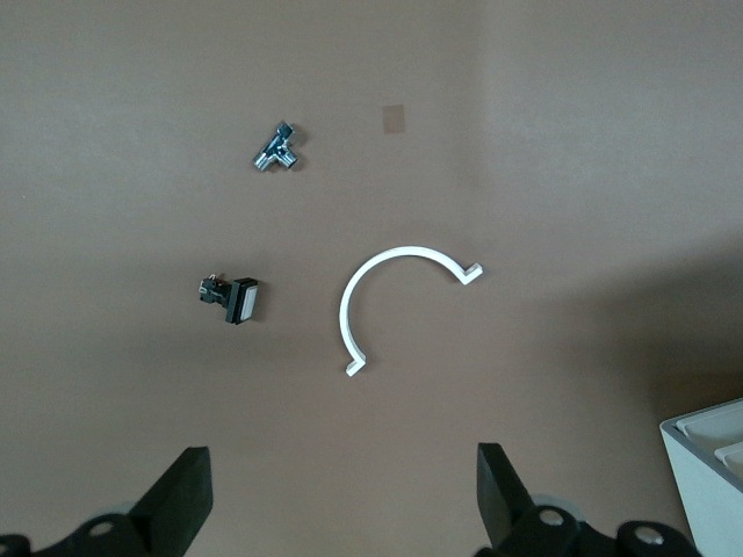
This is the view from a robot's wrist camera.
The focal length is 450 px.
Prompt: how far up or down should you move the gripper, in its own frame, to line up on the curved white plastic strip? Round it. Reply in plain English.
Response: 4 cm up in the tool frame.

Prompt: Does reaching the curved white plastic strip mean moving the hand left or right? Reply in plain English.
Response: My answer: right.

